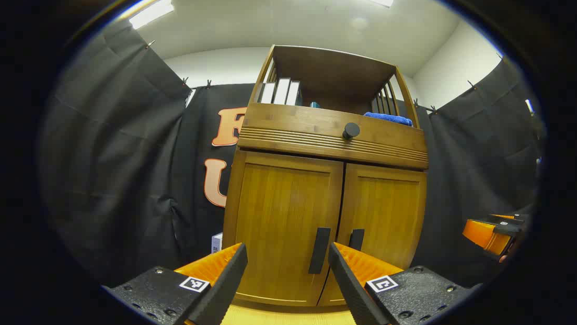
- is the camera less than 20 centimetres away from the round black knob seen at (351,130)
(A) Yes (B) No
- (B) No
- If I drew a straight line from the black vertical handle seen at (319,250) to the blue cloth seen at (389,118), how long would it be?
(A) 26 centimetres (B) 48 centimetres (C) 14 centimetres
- (B) 48 centimetres
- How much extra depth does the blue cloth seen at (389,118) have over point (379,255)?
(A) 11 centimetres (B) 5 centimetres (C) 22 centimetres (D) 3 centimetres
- (A) 11 centimetres
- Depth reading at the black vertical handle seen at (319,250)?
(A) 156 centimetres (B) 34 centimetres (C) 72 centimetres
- (B) 34 centimetres
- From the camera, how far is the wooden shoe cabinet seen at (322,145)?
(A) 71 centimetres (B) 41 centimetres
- (B) 41 centimetres
